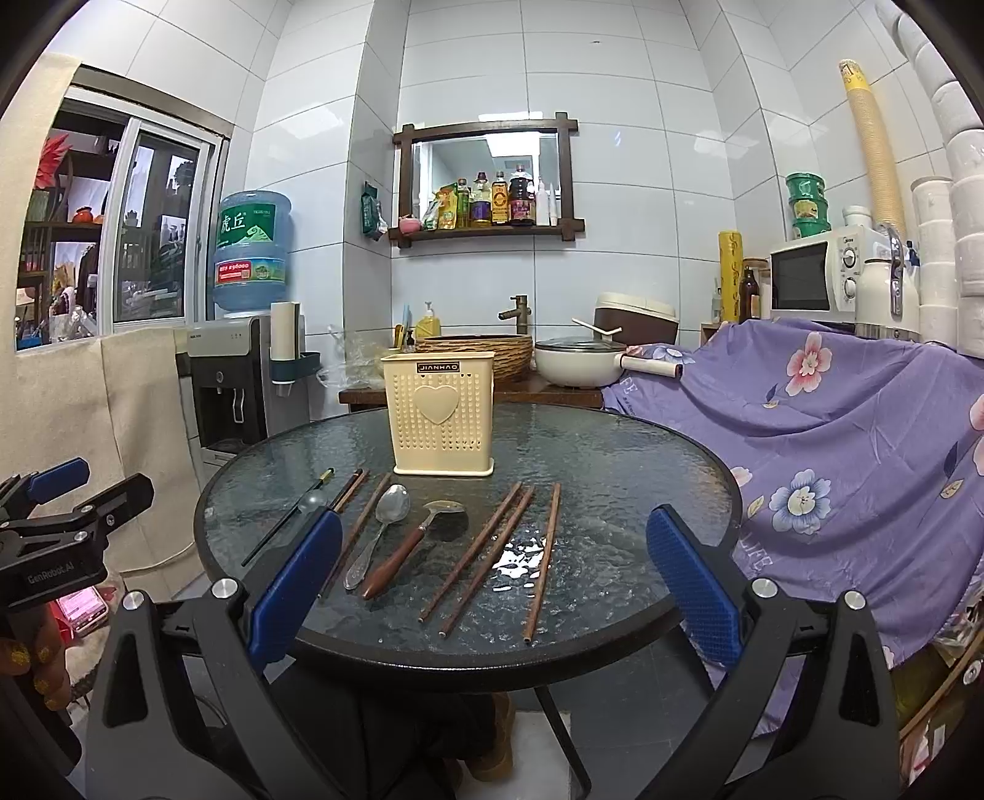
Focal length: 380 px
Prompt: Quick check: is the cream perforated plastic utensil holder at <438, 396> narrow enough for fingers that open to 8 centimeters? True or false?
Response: false

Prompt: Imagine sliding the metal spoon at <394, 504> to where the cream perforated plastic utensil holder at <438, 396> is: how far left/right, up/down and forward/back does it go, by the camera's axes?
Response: 3.6 centimeters right, 11.4 centimeters up, 9.1 centimeters forward

